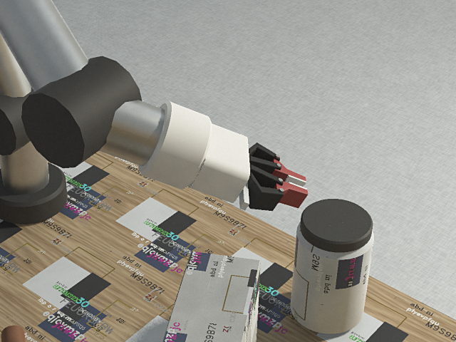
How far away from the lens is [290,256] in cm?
116.3

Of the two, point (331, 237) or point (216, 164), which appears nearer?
point (216, 164)

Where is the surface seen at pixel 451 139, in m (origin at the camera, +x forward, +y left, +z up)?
(2.622, -0.616, 0.087)

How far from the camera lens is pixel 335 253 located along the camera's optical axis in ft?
3.241

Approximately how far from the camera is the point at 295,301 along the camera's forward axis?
1057 millimetres

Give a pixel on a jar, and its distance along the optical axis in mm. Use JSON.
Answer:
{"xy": [331, 266], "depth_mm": 993}

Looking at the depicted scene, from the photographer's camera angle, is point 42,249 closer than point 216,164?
No

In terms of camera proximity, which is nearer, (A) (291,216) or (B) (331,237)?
(B) (331,237)

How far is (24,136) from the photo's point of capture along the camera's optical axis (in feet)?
3.695

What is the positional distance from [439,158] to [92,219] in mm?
1527

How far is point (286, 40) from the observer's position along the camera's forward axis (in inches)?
120.65

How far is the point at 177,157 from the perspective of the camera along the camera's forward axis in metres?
0.872

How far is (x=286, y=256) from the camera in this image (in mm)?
1163

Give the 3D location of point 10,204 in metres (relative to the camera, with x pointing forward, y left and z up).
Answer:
(1.182, 0.270, -0.042)

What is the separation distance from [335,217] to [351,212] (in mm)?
20

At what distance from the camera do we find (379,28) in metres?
3.147

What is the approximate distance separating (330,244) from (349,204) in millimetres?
68

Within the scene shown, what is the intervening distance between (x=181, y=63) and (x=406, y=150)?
770 mm
